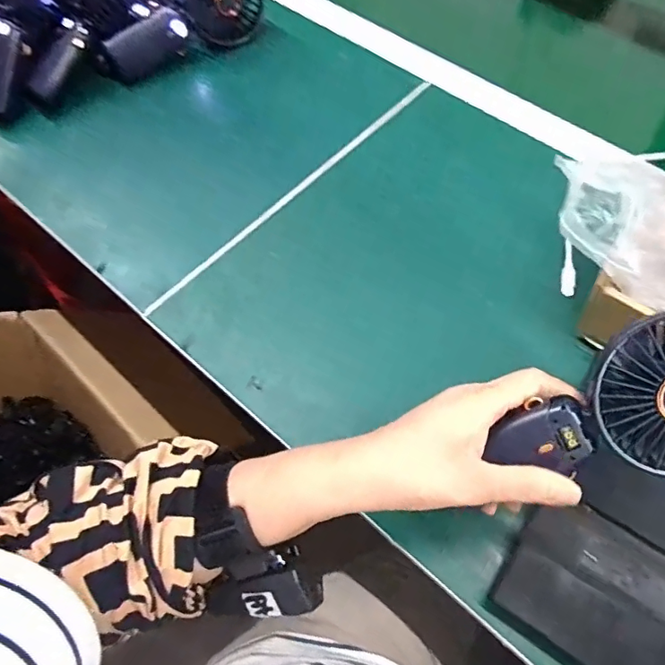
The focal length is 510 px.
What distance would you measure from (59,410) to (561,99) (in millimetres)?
1223

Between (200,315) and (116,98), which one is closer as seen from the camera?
(200,315)

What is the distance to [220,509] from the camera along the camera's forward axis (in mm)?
288

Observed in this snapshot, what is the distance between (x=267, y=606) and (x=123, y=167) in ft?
2.046

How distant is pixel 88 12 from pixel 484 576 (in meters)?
0.724

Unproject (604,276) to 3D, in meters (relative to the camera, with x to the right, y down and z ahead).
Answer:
(0.202, -0.039, 0.359)

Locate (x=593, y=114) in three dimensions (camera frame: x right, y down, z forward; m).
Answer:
(0.575, -0.465, 1.098)

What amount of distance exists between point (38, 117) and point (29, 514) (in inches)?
22.02

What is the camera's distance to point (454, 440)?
0.265m

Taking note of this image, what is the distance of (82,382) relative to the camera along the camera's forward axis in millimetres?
1134

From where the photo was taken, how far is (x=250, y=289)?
488 millimetres

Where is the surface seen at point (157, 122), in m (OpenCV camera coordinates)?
(-0.215, -0.259, 0.714)

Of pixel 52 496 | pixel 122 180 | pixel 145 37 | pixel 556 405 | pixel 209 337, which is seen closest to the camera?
pixel 556 405

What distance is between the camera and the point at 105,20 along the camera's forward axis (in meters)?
0.651

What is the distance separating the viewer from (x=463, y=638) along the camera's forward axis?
50.7 centimetres

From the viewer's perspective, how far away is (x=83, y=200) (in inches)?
29.83

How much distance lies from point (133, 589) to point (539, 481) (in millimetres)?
231

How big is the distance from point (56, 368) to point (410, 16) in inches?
40.32

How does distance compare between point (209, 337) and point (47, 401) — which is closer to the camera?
point (209, 337)

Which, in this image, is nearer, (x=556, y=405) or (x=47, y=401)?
(x=556, y=405)

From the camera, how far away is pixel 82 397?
3.748 ft

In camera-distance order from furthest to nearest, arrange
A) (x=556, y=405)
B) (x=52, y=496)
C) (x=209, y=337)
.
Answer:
(x=209, y=337) → (x=52, y=496) → (x=556, y=405)

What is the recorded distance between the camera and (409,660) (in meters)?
0.466
